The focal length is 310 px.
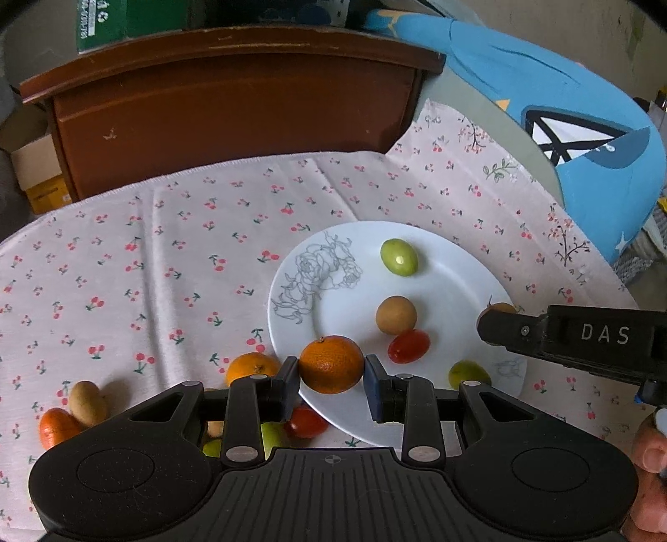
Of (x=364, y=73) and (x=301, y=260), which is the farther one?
(x=364, y=73)

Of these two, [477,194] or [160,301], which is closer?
[160,301]

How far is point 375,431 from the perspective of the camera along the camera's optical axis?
165 mm

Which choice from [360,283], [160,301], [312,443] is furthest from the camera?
[360,283]

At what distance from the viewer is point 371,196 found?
33.8 centimetres

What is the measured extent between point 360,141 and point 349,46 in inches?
5.67

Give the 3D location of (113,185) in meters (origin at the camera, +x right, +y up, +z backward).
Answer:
(-0.257, 0.119, -0.281)

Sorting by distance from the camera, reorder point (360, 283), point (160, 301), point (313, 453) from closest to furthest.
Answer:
point (313, 453)
point (160, 301)
point (360, 283)

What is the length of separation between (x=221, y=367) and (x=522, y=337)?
0.589 ft

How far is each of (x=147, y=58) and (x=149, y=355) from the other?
0.261m

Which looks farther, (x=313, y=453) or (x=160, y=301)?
(x=160, y=301)

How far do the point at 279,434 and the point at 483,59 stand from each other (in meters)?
0.413

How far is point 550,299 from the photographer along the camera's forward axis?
269 millimetres

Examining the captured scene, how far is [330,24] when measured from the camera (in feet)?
1.252

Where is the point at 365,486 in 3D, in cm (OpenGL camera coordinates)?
(0.6, -3.8, -5.1)

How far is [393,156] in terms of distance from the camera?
1.319 ft

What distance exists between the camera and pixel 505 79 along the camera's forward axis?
0.246 meters

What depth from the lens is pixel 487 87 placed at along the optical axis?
0.271 meters

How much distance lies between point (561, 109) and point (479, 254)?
184 millimetres

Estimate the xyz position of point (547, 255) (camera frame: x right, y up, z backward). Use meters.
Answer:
(0.221, 0.034, -0.266)

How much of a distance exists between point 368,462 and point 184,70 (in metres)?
0.339

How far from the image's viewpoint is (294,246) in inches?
10.68

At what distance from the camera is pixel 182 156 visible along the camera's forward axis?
0.302 metres
